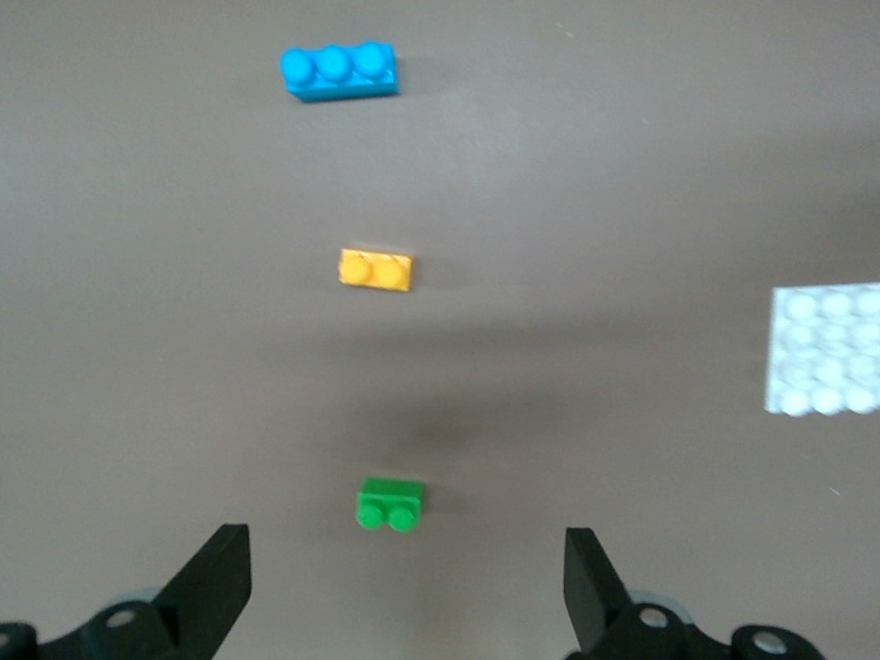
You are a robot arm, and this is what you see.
Hey, if someone wanted to slide the yellow block at pixel (362, 268) so it lines up with the gripper, would they push it right or left in the photo?
Options: left | right
Answer:
right
Looking at this wrist camera image, in which direction, left or right, would the green two-stud brick at pixel (387, 501) have to be shifted to sit in line with the gripper?
Options: left | right
Answer:
right
Moving the gripper 20 centimeters ahead, are its fingertips left short of the green two-stud brick at pixel (387, 501)?
Options: No | Yes
Answer:
Yes
